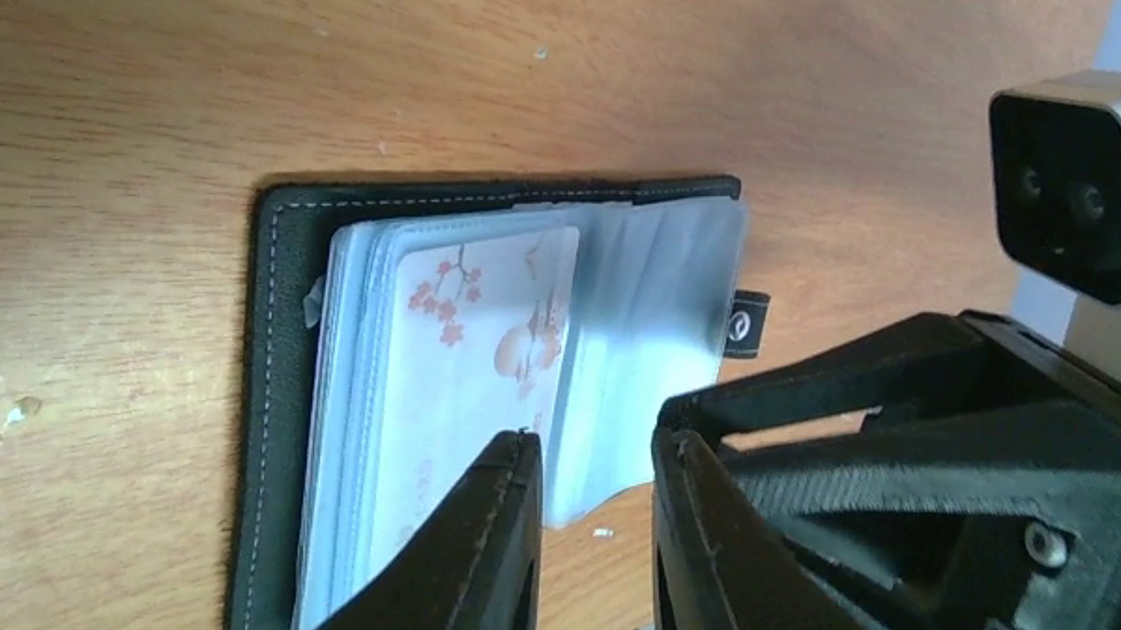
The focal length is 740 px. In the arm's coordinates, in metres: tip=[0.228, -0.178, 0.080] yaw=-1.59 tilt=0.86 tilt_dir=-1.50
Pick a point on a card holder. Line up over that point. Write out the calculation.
Card holder: pixel (296, 217)
Spot straight below the gripper: (343, 312)
Offset right in the image: about -0.002 m
Offset up in the image: about 0.017 m
Image right, in the arm's axes = (cos(yaw), sin(yaw)) = (cos(-1.59), sin(-1.59)) = (-0.019, -1.000)
Image up, in the arm's axes = (-sin(yaw), cos(yaw)) = (1.000, -0.019)
Move = offset right * image right + offset up * image up = -0.002 * (-0.019, -1.000) + 0.017 * (1.000, -0.019) = (0.017, 0.002) m
New position = tip + move = (0.228, -0.178) + (0.017, 0.002) = (0.245, -0.176) m
Distance to move = sqrt(0.017^2 + 0.002^2) = 0.017 m
Already lined up (within 0.02 m)? 0.017 < 0.02, so yes
